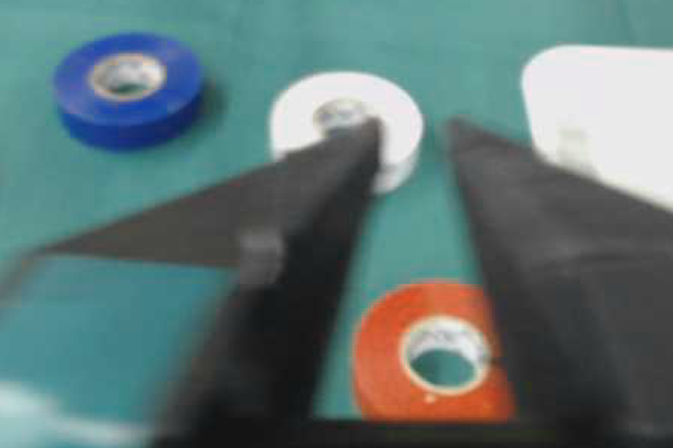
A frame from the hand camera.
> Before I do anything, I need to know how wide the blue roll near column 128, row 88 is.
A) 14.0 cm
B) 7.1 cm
B
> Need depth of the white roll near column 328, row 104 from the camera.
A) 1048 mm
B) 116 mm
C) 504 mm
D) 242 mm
C
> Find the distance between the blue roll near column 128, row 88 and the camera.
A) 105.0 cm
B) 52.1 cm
B
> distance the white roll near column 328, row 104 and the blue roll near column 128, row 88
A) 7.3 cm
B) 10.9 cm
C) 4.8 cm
B
